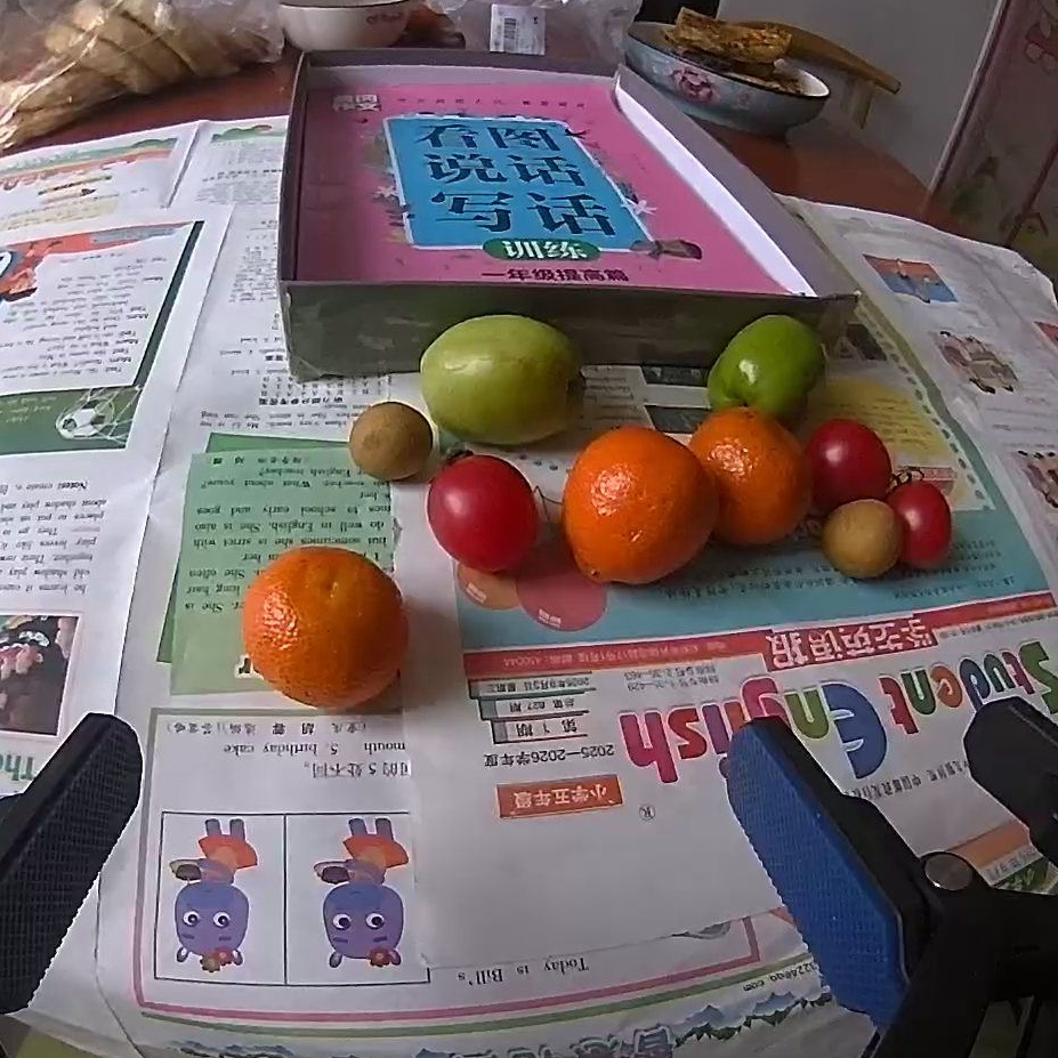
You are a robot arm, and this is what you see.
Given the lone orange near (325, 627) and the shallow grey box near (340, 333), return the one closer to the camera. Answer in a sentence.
For the lone orange near (325, 627) versus the shallow grey box near (340, 333), closer to the camera is the lone orange.

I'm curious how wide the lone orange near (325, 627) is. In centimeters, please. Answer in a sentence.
The lone orange near (325, 627) is approximately 3.9 centimeters in width.

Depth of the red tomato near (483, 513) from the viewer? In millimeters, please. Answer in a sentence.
The distance between the lens and the red tomato near (483, 513) is 184 millimeters.

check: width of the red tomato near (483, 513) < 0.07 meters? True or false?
True

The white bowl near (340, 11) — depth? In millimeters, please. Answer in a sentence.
From the viewpoint of this photo, the white bowl near (340, 11) is 433 millimeters away.

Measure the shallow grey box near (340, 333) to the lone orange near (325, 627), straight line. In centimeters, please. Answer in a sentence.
Taking depth into account, the shallow grey box near (340, 333) and the lone orange near (325, 627) are 11.5 centimeters apart.

